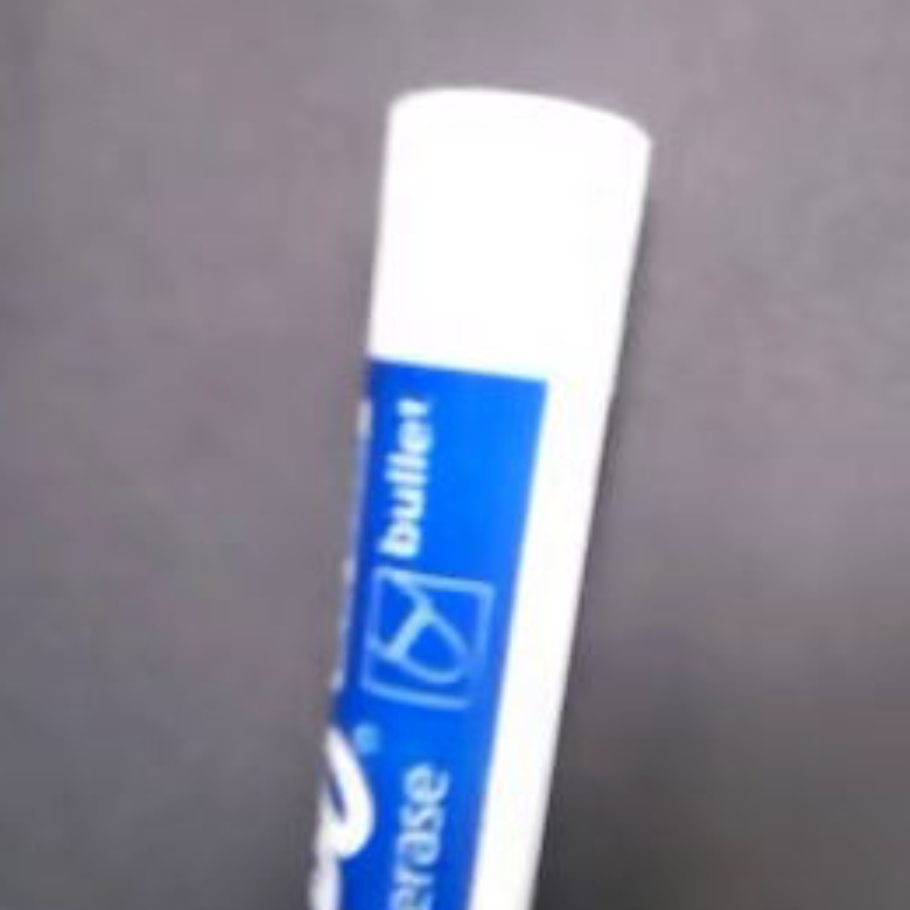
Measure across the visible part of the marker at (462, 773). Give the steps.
Real size ≈ 1.6 cm
Edges: (325, 759), (548, 782)
Apparent size = √((548 - 325)² + (782 - 759)²) = 224 px
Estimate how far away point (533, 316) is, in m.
0.078
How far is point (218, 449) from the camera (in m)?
0.103
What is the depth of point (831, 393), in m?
0.092
